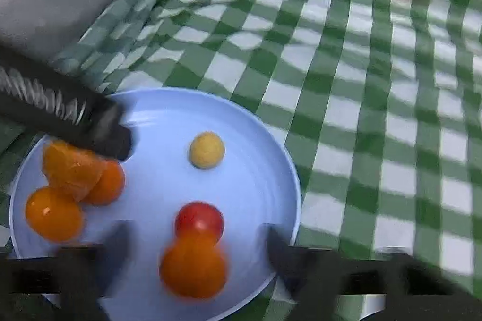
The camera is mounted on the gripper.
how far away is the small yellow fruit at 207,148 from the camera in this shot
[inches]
About 10.0 inches.
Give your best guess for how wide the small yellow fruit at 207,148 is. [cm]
It's about 2.5 centimetres across.
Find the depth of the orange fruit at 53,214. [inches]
I'd estimate 7.9 inches.
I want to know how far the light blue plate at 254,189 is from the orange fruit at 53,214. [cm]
My estimate is 13.5 centimetres.
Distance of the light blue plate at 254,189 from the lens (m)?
0.243 metres.
